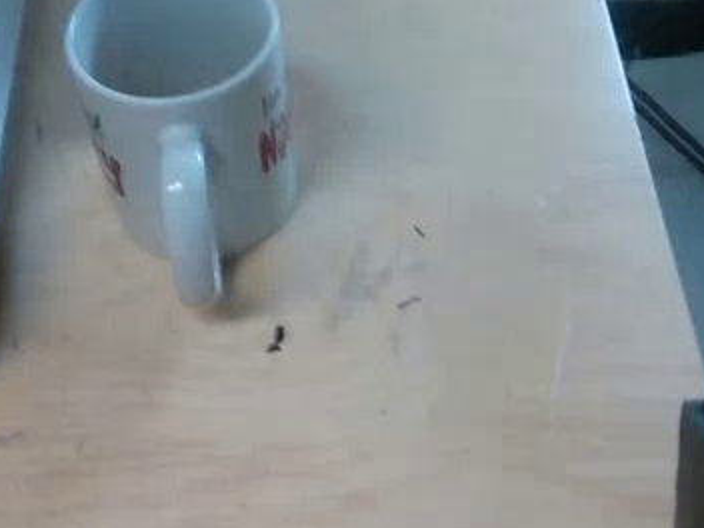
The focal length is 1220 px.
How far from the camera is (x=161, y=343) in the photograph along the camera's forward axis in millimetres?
488

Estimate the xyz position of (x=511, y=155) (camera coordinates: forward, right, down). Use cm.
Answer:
(54.5, 7.0, -4.8)

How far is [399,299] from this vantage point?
498 mm

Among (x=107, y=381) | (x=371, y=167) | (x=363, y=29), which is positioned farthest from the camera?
(x=363, y=29)

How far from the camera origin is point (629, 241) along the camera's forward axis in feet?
1.68

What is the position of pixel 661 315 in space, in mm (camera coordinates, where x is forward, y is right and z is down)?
(490, 122, 20)

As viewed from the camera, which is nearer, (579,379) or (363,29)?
(579,379)

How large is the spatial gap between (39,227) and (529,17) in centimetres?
25.7

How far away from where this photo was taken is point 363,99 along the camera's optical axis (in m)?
0.57

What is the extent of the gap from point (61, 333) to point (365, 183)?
5.77 inches

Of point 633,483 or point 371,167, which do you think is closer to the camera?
point 633,483

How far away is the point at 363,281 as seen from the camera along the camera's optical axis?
0.51 meters

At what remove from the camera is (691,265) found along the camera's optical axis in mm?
1442

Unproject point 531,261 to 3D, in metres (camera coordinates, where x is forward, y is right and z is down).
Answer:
(0.508, 0.074, -0.001)

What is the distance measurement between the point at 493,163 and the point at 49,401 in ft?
0.71

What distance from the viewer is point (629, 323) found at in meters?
0.49

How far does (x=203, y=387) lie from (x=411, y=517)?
96mm

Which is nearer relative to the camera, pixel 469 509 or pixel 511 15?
pixel 469 509

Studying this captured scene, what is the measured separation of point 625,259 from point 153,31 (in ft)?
0.71

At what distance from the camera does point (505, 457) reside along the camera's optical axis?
453 millimetres

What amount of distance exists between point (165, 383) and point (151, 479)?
42mm

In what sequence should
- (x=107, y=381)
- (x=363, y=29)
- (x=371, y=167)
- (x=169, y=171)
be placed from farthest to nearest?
(x=363, y=29) → (x=371, y=167) → (x=107, y=381) → (x=169, y=171)

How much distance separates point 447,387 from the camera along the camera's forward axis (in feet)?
1.55
